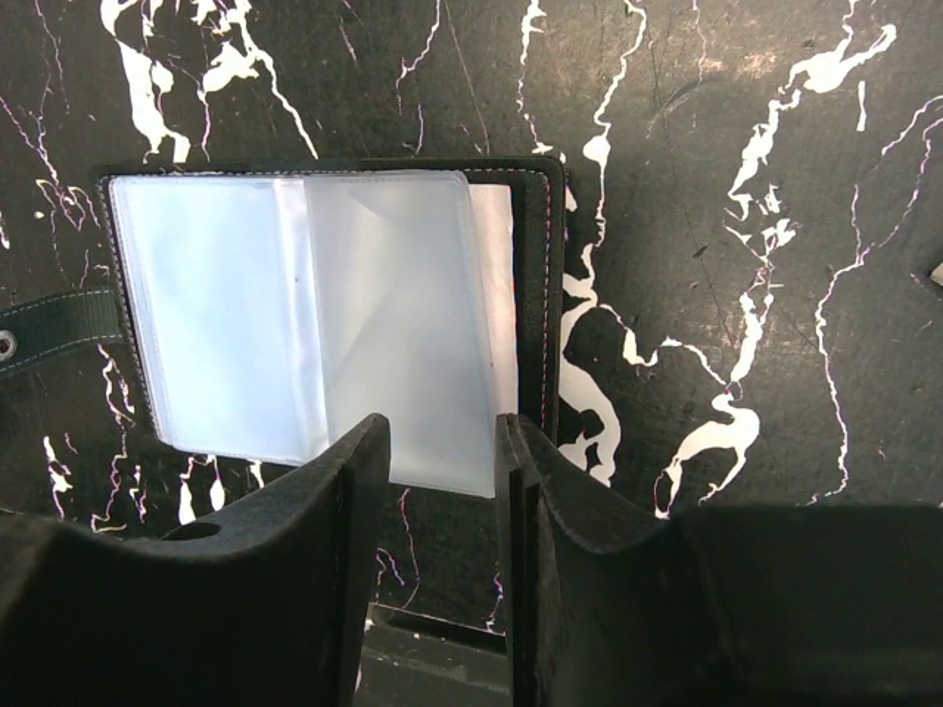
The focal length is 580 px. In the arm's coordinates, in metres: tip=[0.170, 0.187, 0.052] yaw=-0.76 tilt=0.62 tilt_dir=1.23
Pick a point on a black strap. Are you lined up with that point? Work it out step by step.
Black strap: at (44, 327)
Where the gripper would land if it went straight down: (467, 388)
Offset right in the picture ≈ -0.142 m
Offset up in the picture ≈ 0.011 m
Picture right, in the arm's axes = (cos(yaw), sin(yaw)) = (cos(-0.76), sin(-0.76)) = (0.725, -0.689)
Picture up, in the arm's axes = (-sin(yaw), cos(yaw)) = (0.689, 0.725)
Move = offset right * picture right + offset up * picture up = -0.142 * (0.725, -0.689) + 0.011 * (0.689, 0.725) = (-0.095, 0.106) m
New position = tip + move = (0.170, 0.187) + (-0.095, 0.106) = (0.075, 0.293) m
Distance to move = sqrt((-0.095)^2 + 0.106^2) = 0.142 m
Lined up (within 0.02 m)? 0.142 >= 0.02, so no
